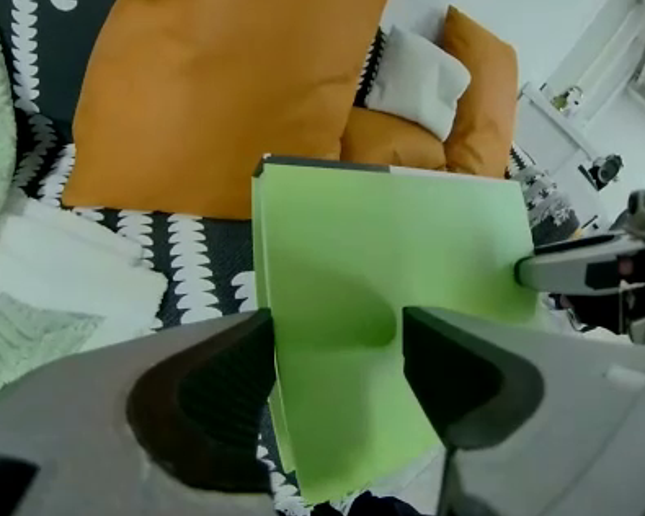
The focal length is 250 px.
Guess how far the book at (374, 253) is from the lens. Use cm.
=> 10.6
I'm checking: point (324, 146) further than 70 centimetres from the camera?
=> nope
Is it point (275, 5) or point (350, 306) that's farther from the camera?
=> point (275, 5)
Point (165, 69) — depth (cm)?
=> 16.5
